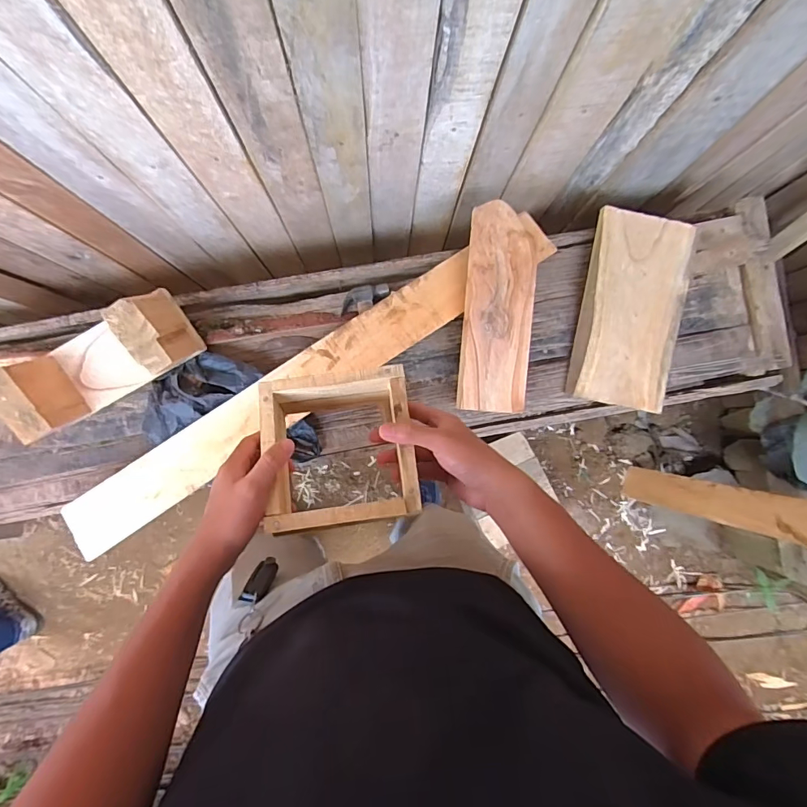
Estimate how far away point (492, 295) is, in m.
0.777
